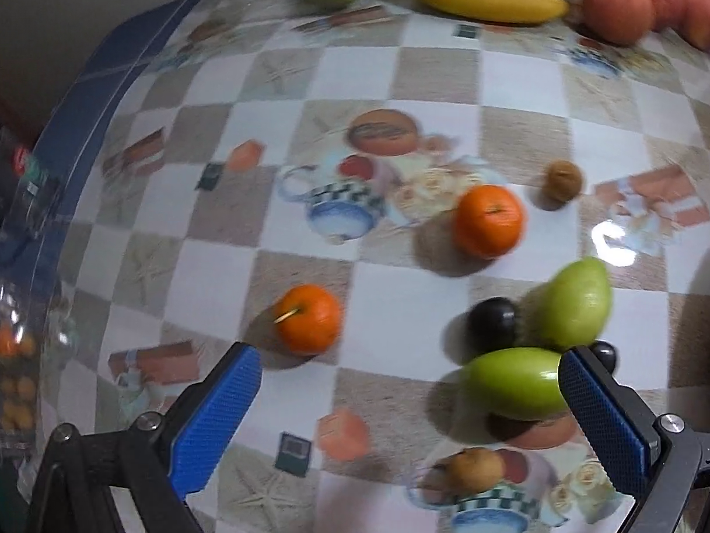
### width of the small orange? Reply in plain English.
That'd be about 3.5cm.

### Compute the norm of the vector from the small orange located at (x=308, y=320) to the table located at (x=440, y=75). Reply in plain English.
Roughly 20.0cm.

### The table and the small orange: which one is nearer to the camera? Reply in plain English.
That would be the small orange.

